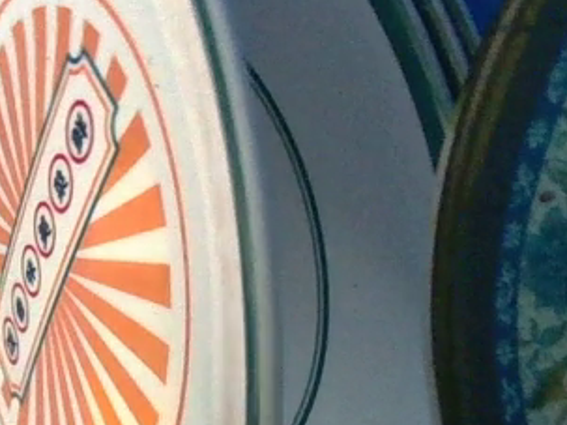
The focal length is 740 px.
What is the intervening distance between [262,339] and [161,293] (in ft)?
0.14

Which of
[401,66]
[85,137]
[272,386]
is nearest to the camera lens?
[272,386]

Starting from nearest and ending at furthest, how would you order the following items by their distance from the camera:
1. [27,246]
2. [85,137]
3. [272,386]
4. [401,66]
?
[272,386] < [401,66] < [85,137] < [27,246]

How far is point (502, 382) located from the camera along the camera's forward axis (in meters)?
0.09

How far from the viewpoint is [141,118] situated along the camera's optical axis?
11.0 cm

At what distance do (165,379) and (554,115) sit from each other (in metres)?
0.07

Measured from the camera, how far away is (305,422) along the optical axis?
12.8 centimetres

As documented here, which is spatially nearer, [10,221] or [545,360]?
[545,360]

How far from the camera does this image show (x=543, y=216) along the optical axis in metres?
0.09

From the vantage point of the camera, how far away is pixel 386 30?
105mm

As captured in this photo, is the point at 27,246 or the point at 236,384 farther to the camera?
the point at 27,246

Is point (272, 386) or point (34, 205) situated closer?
point (272, 386)

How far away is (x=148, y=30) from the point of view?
0.10m

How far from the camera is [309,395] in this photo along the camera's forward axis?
0.13 meters

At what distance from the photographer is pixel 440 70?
4.06 inches

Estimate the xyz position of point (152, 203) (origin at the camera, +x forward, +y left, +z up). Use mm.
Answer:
(111, 20, 1)

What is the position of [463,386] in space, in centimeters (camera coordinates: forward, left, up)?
(9.1, -2.1, -2.1)

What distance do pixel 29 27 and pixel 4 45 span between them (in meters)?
0.01

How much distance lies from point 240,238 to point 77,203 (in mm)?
66

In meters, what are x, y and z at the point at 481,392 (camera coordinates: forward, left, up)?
(0.091, -0.024, -0.022)

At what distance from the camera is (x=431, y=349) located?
0.300 ft

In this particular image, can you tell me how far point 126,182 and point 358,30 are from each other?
0.04m
